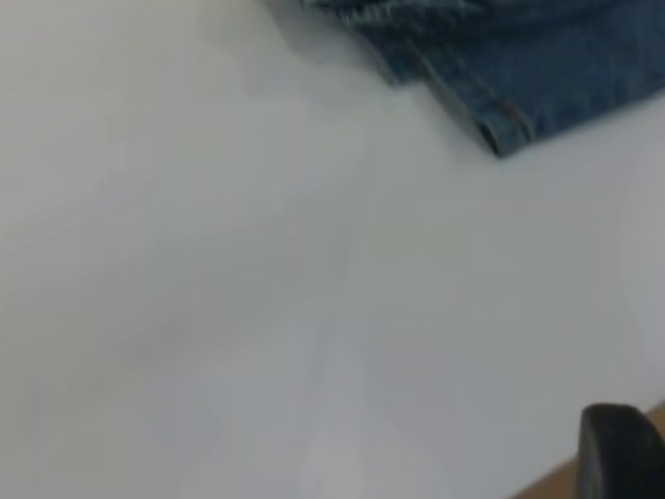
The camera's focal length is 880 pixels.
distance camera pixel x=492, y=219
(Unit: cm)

42.0 centimetres

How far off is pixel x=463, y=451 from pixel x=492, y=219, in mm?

111 millimetres

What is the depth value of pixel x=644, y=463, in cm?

10.2 centimetres

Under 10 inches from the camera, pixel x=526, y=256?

Nope

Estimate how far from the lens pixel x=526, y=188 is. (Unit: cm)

42.6 centimetres

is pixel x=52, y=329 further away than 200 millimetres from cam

Yep

